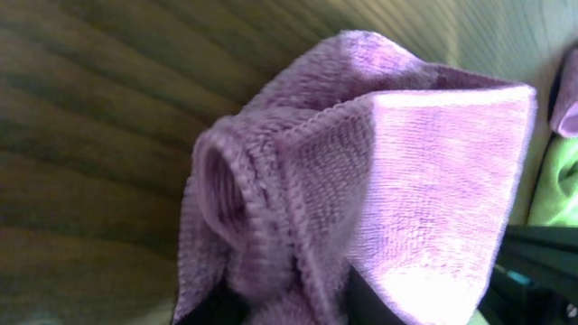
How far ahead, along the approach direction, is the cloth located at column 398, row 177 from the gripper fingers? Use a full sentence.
The axial distance from the jaws to the cloth located at column 398, row 177 is 25 mm.
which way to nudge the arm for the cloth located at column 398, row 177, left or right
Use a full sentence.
For alignment with the cloth located at column 398, row 177, the direction of travel is right.
